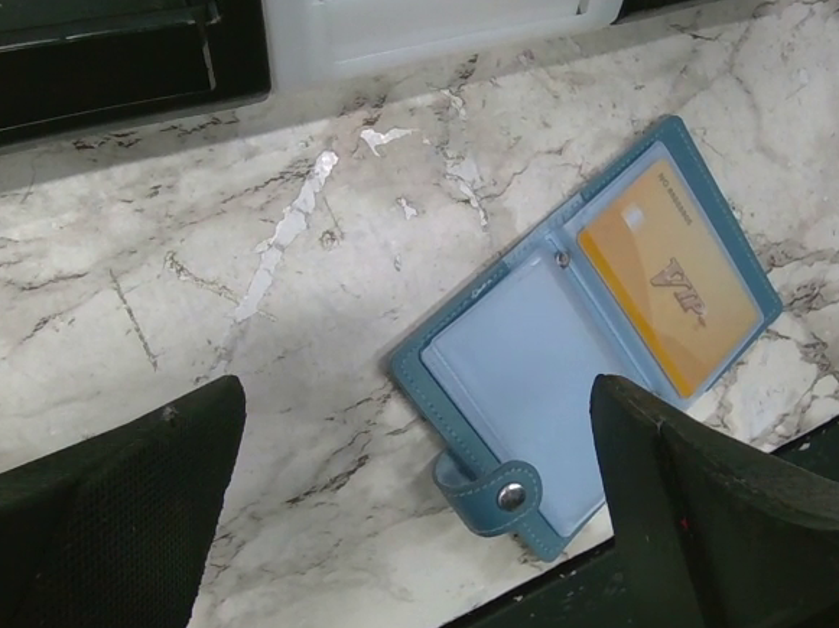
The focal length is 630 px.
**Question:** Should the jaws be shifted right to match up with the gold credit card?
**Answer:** yes

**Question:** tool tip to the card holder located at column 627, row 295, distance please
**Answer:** roughly 4.9 inches

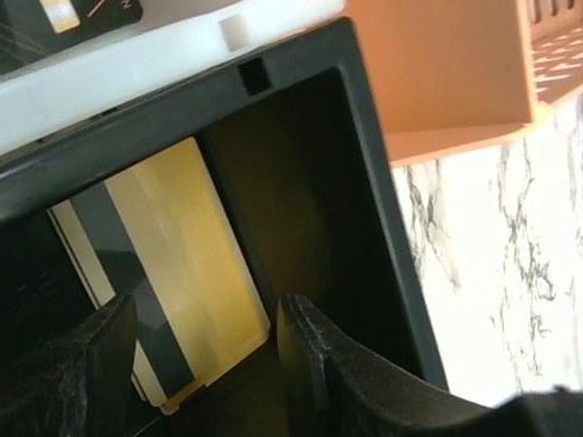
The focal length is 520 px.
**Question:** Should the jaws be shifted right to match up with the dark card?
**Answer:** no

